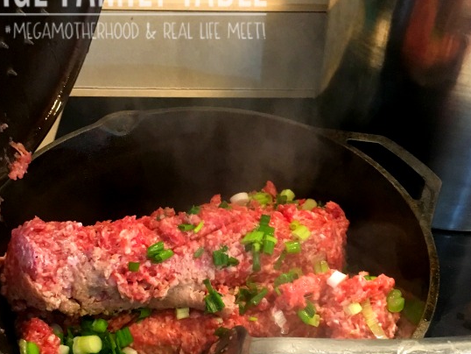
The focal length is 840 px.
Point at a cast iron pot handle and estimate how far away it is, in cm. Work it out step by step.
Position in the image: (405, 159)
Edge pixels: (322, 130), (437, 199)
Apparent size = sqrt((437 - 322)^2 + (199 - 130)^2) = 134 px
Actual size: about 10.1 cm
Distance = focal length * actual size / apparent size = 840 * 10.1 / 134 = 63.3 cm
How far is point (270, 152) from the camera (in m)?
0.709
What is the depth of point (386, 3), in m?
0.629
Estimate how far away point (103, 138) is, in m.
0.676
